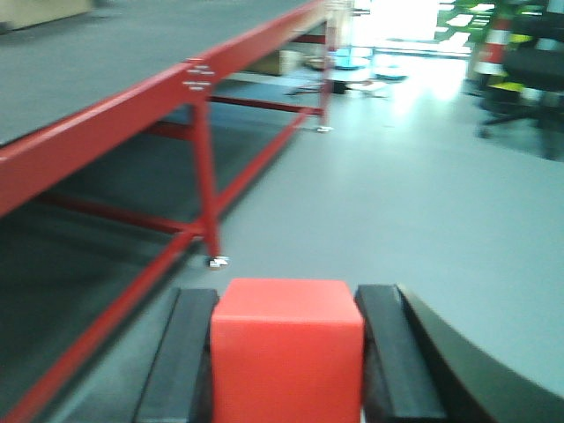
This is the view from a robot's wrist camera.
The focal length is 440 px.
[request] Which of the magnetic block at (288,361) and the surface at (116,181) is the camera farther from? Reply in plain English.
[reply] The surface at (116,181) is further away.
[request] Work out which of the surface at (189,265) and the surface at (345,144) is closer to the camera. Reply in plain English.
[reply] Looks like the surface at (189,265).
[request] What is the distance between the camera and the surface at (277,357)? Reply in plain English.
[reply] It's 0.10 m away.
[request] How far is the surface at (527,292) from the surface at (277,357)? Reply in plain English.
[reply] Around 1.67 m, point to point.
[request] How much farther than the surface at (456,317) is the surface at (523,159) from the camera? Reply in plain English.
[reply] Around 0.91 m, I think.
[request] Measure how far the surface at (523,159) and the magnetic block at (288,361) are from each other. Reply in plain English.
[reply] Somewhere around 2.58 m.
